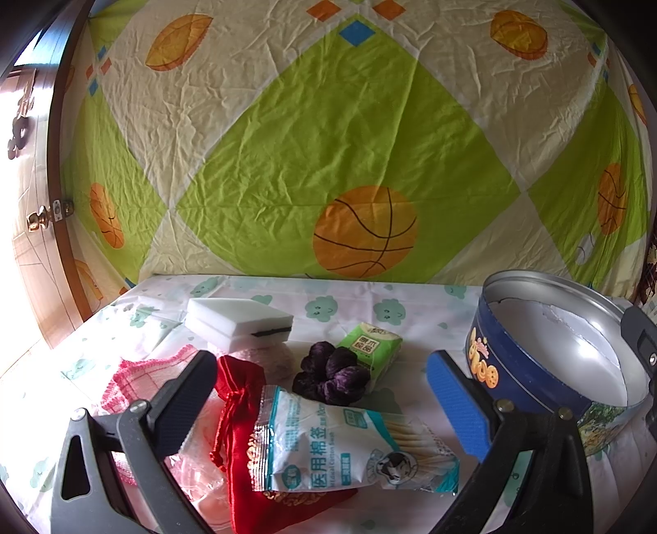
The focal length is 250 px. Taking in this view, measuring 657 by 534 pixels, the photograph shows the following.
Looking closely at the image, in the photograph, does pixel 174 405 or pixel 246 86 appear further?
pixel 246 86

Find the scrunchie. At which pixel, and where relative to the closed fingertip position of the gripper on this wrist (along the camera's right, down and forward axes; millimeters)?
[333, 370], offset (9, 32, 50)

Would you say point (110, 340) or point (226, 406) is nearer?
point (226, 406)

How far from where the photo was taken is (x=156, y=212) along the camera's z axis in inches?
14.47

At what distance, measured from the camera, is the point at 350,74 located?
237mm

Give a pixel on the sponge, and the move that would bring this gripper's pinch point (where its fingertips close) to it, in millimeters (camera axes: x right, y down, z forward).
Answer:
[238, 323], offset (-58, -5, 39)

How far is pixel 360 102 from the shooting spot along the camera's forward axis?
254 millimetres

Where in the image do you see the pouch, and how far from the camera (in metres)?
(242, 411), 0.134 metres

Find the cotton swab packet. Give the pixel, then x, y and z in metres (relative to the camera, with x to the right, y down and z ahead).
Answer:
(349, 444), at (0.014, 0.082, 0.107)

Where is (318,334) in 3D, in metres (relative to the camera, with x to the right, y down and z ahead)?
(-0.003, 0.062, 0.288)

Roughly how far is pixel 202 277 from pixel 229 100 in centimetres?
31.2

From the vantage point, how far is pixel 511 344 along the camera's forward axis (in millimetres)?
150

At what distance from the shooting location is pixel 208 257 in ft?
1.33

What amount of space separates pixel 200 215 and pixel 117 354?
0.24 meters

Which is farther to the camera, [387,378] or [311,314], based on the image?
[311,314]

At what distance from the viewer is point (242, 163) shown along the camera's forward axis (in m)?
0.31

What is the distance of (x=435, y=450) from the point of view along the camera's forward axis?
0.11m

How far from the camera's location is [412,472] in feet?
0.32

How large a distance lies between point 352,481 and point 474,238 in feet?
1.19

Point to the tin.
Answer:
(534, 370)

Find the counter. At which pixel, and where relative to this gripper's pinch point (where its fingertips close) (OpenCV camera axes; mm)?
(411, 296), offset (134, -12, 226)

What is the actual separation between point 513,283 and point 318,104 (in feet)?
1.18

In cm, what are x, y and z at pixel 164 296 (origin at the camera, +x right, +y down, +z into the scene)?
(-27.7, 2.7, 38.2)
